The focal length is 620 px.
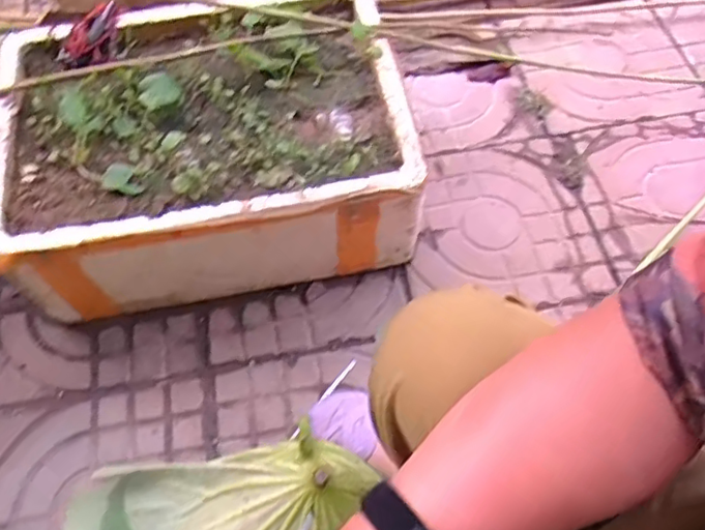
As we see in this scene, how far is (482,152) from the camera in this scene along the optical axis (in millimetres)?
1121

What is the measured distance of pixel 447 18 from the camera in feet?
4.216

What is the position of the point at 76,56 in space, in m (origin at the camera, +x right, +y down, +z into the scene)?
(-0.418, -0.315, 0.917)

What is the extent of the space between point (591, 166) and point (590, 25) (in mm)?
401

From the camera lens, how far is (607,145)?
1.132 m

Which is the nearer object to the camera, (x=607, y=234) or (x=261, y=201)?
(x=261, y=201)

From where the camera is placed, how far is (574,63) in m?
1.264

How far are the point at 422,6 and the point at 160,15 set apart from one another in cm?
56.3

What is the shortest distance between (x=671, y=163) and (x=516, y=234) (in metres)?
0.345

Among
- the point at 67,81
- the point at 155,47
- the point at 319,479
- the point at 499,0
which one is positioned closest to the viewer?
the point at 319,479

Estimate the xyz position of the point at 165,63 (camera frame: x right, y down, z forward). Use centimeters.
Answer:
(-27.8, -29.9, 90.5)

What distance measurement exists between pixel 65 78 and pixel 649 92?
103.7 cm

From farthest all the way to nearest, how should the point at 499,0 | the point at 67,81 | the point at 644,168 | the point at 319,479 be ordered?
1. the point at 499,0
2. the point at 644,168
3. the point at 67,81
4. the point at 319,479

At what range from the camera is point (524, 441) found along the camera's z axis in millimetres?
312

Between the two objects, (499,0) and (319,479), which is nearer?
(319,479)

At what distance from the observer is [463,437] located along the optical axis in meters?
0.320

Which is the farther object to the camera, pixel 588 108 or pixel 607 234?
pixel 588 108

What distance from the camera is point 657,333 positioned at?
301 mm

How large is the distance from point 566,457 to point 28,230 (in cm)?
69.6

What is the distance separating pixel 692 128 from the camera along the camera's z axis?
1.195m

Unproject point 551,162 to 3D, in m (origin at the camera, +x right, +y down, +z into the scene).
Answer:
(0.356, -0.185, 1.114)

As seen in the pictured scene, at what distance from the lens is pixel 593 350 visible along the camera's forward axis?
322mm

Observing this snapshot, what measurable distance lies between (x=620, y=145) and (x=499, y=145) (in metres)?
0.218
